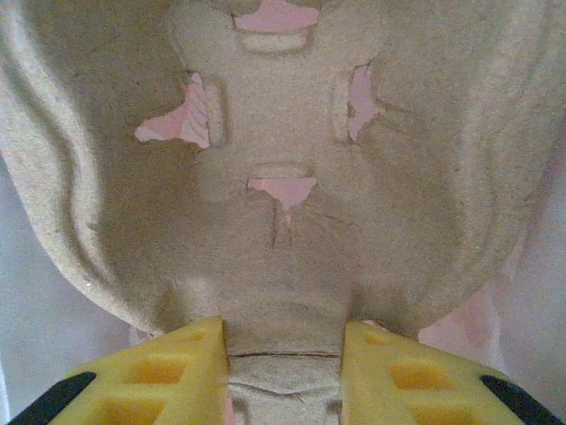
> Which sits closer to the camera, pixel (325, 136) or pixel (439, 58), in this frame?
pixel (439, 58)
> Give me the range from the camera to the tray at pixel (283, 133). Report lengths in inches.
3.8 in
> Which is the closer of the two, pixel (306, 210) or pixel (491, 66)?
pixel (491, 66)
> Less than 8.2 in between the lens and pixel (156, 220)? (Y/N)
Y
